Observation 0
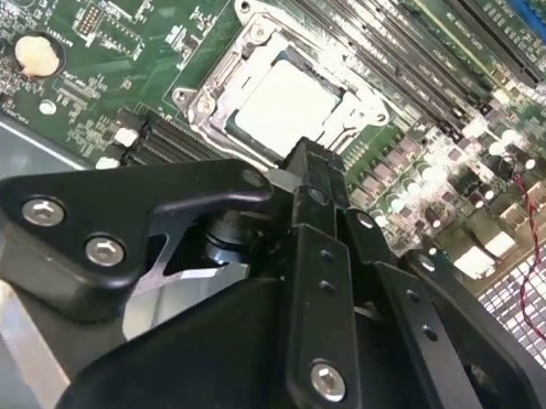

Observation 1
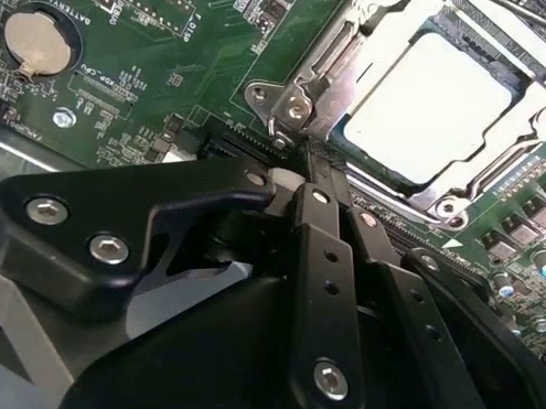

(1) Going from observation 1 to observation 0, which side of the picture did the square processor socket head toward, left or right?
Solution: Left.
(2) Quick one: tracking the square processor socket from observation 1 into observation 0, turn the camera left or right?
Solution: Left.
